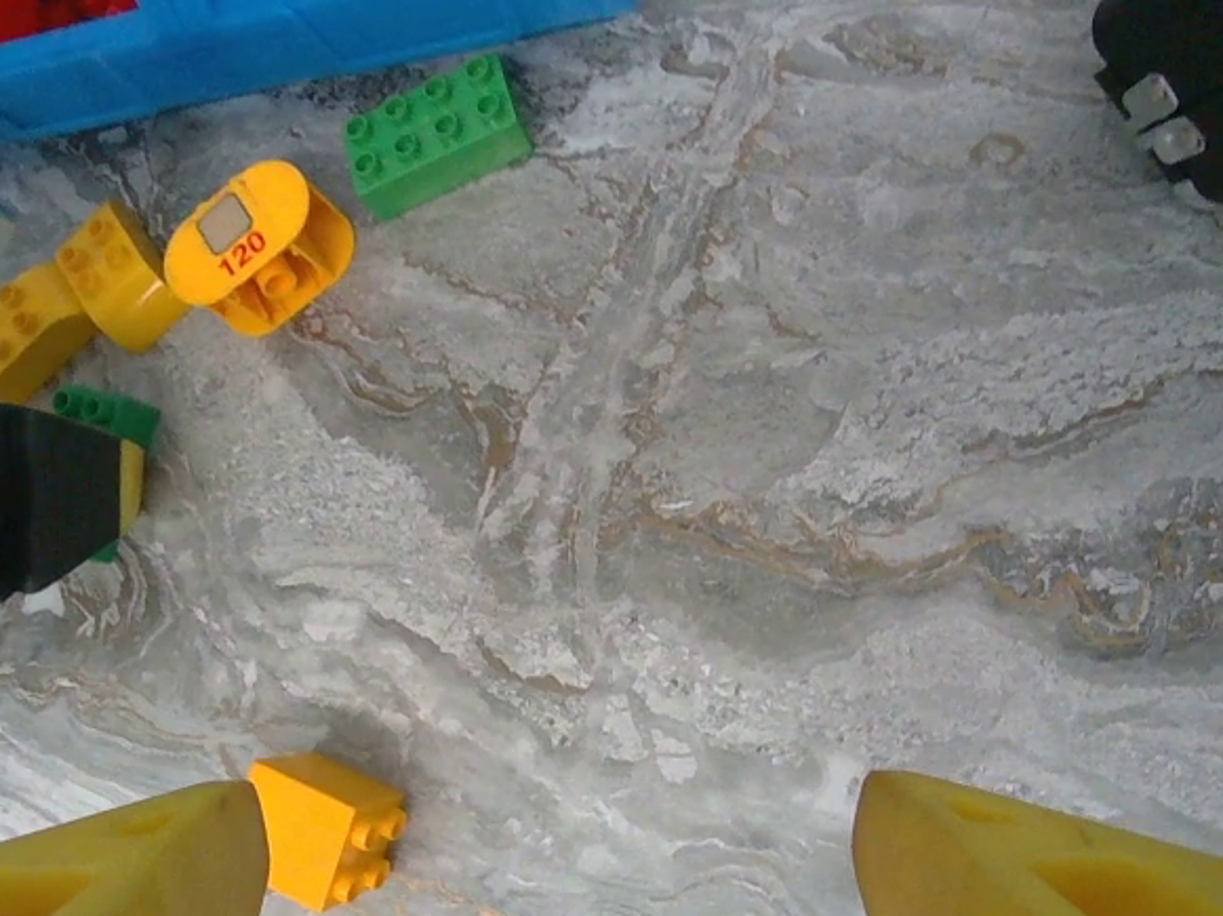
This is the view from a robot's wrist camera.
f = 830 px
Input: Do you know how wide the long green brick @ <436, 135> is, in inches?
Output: 1.5 in
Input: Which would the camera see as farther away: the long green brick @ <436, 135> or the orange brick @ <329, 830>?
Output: the long green brick
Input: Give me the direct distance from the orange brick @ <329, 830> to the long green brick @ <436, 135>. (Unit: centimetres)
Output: 22.9 cm
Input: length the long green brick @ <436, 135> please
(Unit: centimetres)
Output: 6.2 cm
